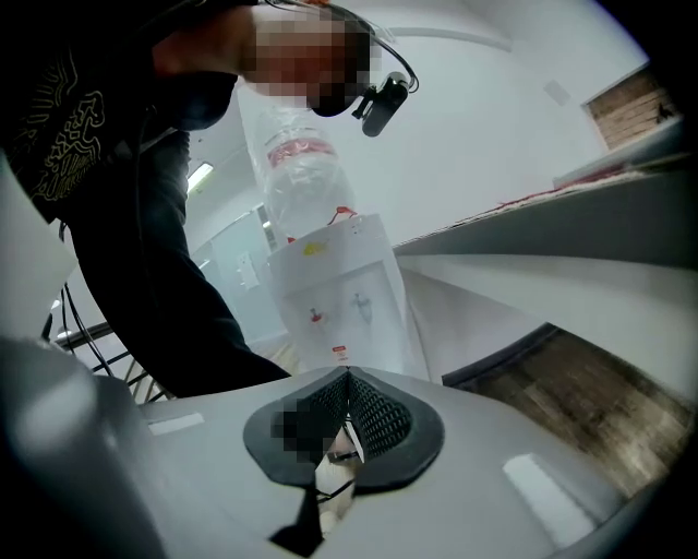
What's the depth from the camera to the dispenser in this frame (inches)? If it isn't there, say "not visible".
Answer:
13.9
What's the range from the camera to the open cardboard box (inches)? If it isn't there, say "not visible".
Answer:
not visible
